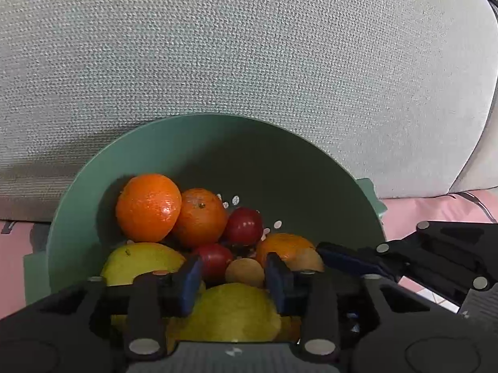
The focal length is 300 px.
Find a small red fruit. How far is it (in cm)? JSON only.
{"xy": [243, 229], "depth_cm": 22.5}
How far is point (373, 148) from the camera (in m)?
0.27
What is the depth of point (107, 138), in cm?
19.9
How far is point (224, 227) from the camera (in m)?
0.22
